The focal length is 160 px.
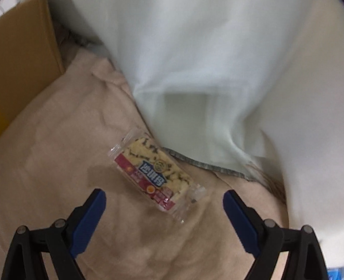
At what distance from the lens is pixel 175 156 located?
0.172m

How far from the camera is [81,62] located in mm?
217

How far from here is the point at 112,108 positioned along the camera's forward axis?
18.6cm

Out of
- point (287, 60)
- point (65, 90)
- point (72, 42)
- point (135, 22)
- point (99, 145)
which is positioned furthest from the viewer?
point (72, 42)

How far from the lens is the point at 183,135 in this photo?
0.186 m

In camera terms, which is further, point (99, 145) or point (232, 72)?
point (99, 145)

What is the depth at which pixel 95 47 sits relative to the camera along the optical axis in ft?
0.765

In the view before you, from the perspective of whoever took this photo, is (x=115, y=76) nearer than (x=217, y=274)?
No

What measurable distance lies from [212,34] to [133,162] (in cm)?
13.1

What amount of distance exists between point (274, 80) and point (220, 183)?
12.5 cm

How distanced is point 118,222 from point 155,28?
0.188 meters

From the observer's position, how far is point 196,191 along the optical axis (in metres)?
0.140

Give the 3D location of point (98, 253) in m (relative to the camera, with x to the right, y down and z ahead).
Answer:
(-0.073, 0.113, 0.112)

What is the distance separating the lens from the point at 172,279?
0.112 metres

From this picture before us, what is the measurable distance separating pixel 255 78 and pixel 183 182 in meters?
0.118

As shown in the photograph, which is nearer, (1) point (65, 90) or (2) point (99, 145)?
(2) point (99, 145)

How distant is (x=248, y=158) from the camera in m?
0.184

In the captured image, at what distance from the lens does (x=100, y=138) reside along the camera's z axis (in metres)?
0.167

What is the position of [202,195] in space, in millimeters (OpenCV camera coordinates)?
(30, 54, 144)

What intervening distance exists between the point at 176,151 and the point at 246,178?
0.094 m

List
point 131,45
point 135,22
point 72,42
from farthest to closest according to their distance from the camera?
point 72,42 > point 131,45 > point 135,22

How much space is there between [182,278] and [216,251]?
0.048 metres

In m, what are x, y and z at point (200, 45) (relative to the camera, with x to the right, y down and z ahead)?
(0.026, -0.086, 0.122)
